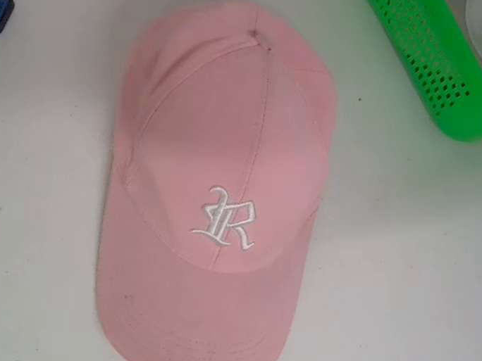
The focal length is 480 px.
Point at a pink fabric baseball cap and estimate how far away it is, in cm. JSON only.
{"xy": [224, 124], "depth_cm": 29.4}
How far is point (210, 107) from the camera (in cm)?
29.5
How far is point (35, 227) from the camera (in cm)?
36.2
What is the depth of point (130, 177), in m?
0.344
